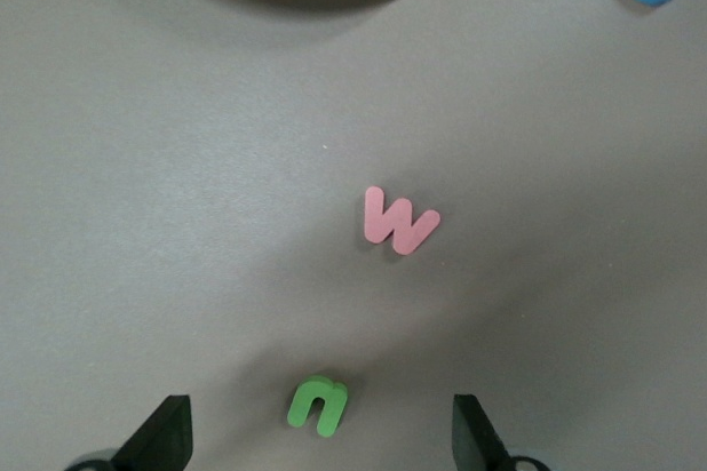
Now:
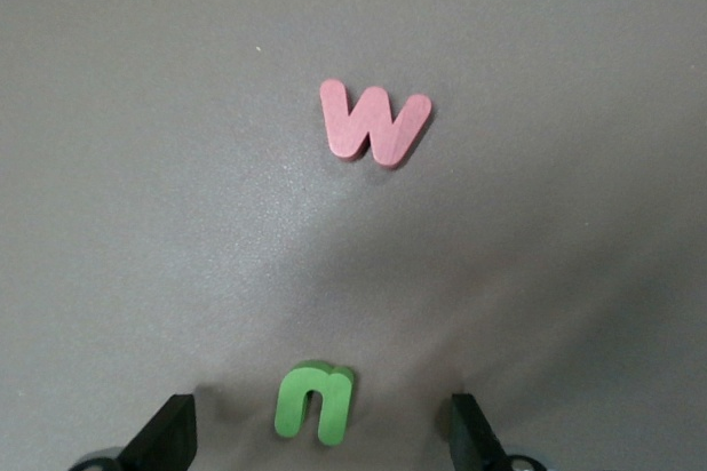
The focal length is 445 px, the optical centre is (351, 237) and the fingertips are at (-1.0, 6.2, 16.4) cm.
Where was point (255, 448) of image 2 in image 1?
[267, 430]
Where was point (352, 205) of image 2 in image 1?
[370, 273]
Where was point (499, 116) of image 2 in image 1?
[483, 233]
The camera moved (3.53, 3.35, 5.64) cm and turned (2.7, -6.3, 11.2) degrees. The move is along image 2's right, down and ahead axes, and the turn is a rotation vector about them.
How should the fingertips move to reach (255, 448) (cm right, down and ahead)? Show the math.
Same point in image 1: (267, 430)
Lens distortion: small
Without the rotation = (267, 430) rotated by (-2.7, 6.3, -11.2) degrees = (357, 461)
Shift in x = 357 - 255 = 102 px
Pixels from centre = 357 - 351 = 6 px
Depth = (focal length · move right - pixels from centre · move ahead) / shift = (445 · 3.53 - 6 · 5.64) / 102 = (1570.85 - 33.84) / 102 = 1537.01 / 102 = 15.1 cm
Right of the camera = (x - centre x) · depth / focal length = (255 - 351) · 15.1 / 445 = -3.3 cm
Down from the camera = (y - centre y) · depth / focal length = (448 - 237) · 15.1 / 445 = 7.2 cm
From the fingertips = (right, down, depth) - fingertips = (-3.3, 7.2, 15.1) - (-1.0, 6.2, 16.4) = (-2.3, 1.0, -1.3) cm
Would closing now pinch that exact spot? maybe
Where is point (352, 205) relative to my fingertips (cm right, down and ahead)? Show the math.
Same point in image 1: (370, 273)
Lens distortion: small
Without the rotation = (370, 273) rotated by (-2.7, 6.3, -11.2) degrees = (428, 285)
Shift in y = 285 - 205 = 80 px
Pixels from centre = 285 - 237 = 48 px
Depth = (focal length · move down - pixels from centre · move ahead) / shift = (445 · 3.35 - 48 · 5.64) / 80 = (1490.75 - 270.72) / 80 = 1220.03 / 80 = 15.3 cm
Right of the camera = (x - centre x) · depth / focal length = (352 - 351) · 15.3 / 445 = 0.0 cm
Down from the camera = (y - centre y) · depth / focal length = (205 - 237) · 15.3 / 445 = -1.1 cm
From the fingertips = (right, down, depth) - fingertips = (0.0, -1.1, 15.3) - (-1.0, 6.2, 16.4) = (1.0, -7.3, -1.1) cm
Would closing now pinch that exact spot? no
